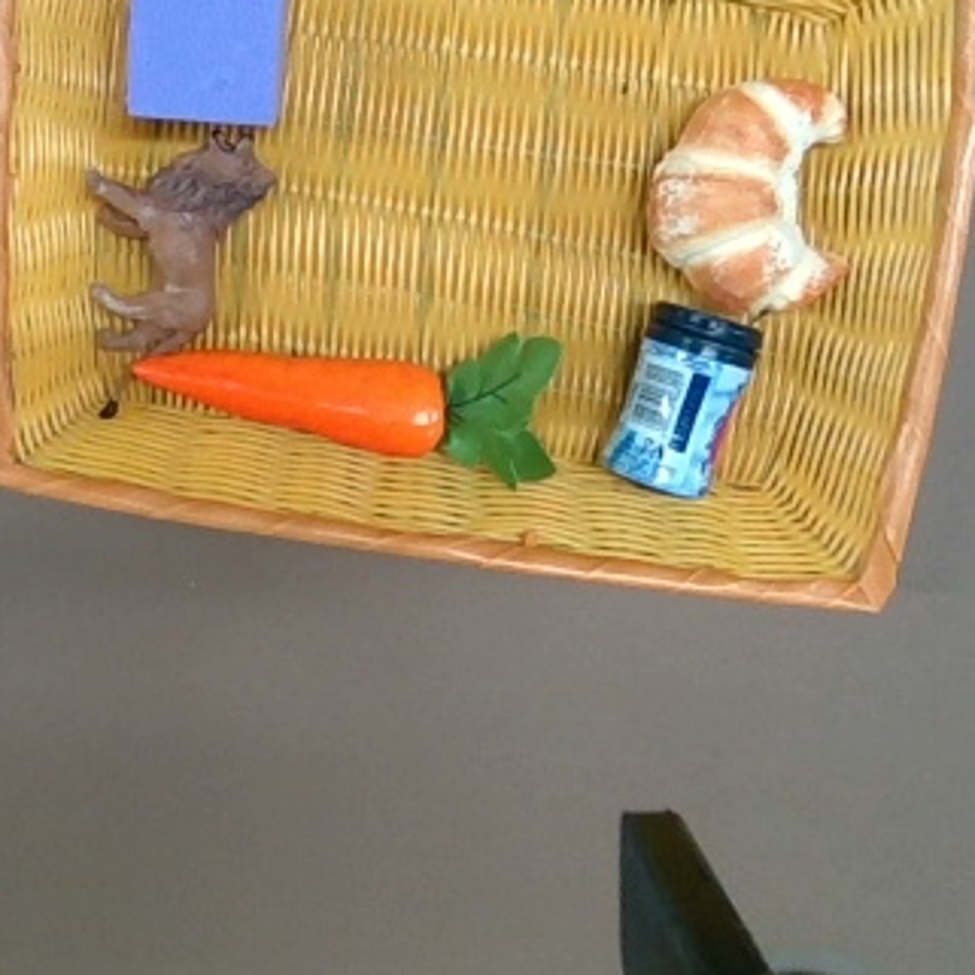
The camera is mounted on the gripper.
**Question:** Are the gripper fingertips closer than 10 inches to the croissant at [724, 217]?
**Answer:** No

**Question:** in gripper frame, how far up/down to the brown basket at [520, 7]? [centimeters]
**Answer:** It's 19.3 centimeters up.

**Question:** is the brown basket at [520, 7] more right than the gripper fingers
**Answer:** Yes

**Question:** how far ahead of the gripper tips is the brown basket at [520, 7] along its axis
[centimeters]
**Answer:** Close to 37.6 centimeters.

